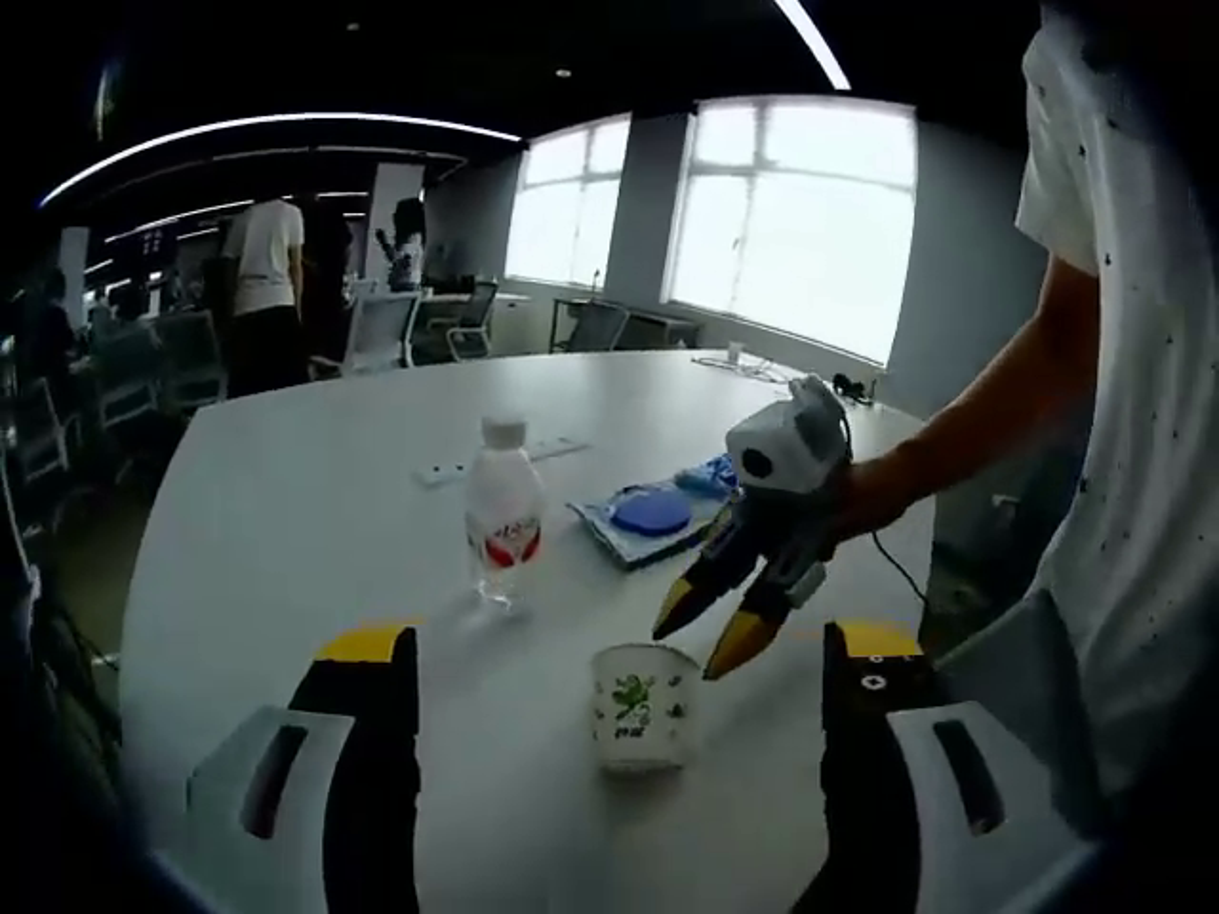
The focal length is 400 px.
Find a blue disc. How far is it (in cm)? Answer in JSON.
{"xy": [658, 513], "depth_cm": 49.8}
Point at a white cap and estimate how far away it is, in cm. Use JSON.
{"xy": [501, 429], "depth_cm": 26.4}
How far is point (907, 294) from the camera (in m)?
1.740
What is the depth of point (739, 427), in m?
0.263
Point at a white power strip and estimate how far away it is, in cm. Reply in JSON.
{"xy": [439, 475], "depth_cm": 51.5}
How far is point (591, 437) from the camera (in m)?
0.715
